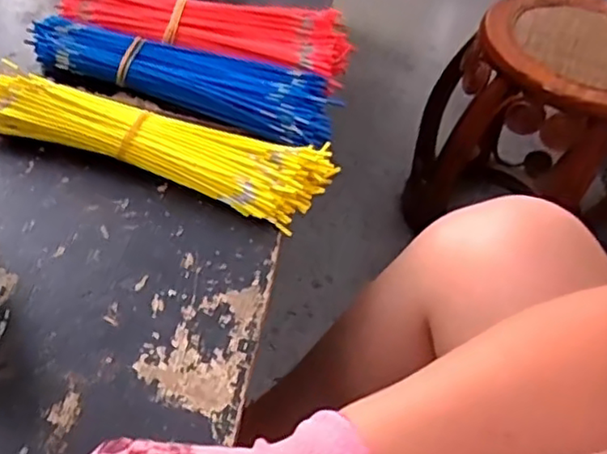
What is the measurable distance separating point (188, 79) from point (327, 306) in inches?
27.26

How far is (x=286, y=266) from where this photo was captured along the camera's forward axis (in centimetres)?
117.1

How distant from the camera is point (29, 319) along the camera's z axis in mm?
371

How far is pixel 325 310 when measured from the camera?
114.2cm

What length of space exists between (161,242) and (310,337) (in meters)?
0.680

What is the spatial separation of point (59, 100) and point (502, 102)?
73.4 cm

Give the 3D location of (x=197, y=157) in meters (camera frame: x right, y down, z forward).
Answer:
(-0.076, -0.048, 0.457)

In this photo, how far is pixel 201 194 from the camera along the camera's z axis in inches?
18.19

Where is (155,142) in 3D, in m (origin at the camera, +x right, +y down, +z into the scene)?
(-0.106, -0.060, 0.458)

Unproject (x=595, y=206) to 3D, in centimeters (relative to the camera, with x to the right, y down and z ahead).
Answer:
(49.4, -2.9, 123.9)

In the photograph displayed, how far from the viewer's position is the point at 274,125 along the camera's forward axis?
1.703 feet

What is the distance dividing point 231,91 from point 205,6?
10.9 centimetres

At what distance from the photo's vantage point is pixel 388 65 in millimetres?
1625

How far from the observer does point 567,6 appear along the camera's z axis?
3.731ft

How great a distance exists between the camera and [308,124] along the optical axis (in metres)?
0.522

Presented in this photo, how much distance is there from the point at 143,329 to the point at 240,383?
0.225 feet

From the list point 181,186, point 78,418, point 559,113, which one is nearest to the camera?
point 78,418

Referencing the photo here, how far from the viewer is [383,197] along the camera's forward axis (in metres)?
1.373

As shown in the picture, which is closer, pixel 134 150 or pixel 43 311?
pixel 43 311

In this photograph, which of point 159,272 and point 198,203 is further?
point 198,203

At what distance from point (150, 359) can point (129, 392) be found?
0.026 m

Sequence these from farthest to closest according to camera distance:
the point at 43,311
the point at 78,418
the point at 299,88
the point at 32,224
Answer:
the point at 299,88 → the point at 32,224 → the point at 43,311 → the point at 78,418
